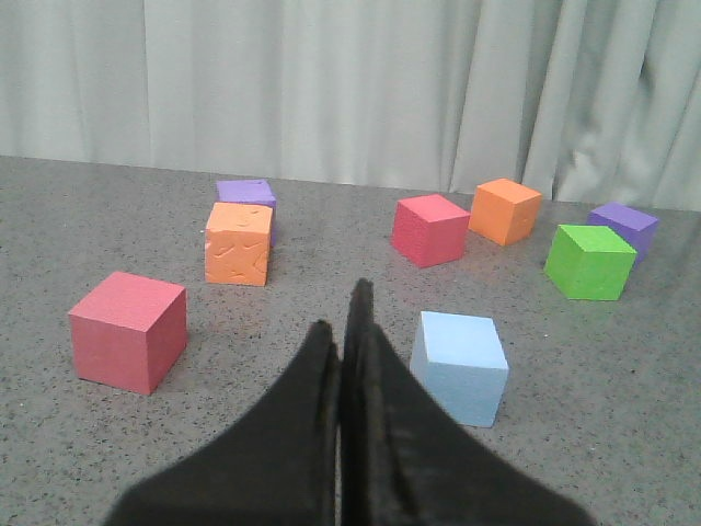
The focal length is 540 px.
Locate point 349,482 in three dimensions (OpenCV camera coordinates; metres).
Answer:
(0.000, 0.041, 0.092)

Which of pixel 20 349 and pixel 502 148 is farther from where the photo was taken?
pixel 502 148

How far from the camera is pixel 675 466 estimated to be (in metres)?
0.397

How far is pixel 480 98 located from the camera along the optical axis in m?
0.742

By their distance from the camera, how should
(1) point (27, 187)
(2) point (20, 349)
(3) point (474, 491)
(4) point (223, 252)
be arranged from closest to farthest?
1. (3) point (474, 491)
2. (2) point (20, 349)
3. (4) point (223, 252)
4. (1) point (27, 187)

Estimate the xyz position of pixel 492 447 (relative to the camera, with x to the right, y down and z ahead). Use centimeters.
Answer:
(10.3, 15.3, 39.5)

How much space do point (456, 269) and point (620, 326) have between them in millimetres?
175

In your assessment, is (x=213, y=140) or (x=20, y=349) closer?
(x=20, y=349)

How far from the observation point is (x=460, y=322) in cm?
42.5

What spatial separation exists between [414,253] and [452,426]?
539 mm

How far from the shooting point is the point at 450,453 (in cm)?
7.1

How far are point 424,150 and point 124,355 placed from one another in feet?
1.732

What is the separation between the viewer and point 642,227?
62.7 centimetres

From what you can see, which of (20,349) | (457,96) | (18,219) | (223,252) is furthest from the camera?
(457,96)

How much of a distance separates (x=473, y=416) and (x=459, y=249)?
25.6 cm

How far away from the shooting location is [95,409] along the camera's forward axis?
38.8 centimetres

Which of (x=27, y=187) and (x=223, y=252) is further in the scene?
(x=27, y=187)

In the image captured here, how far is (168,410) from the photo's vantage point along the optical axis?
15.48 inches

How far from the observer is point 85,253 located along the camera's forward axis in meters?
0.566

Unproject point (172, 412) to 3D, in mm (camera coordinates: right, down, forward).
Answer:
(-130, 126, 393)

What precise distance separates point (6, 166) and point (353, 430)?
0.804 meters

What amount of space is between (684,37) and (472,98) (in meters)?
0.297

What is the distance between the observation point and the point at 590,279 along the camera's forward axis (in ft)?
1.884
